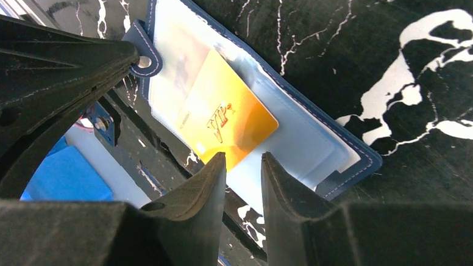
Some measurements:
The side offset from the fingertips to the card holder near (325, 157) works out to 0.05 meters to the right.
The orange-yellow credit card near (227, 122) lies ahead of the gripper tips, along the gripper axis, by 0.02 meters.
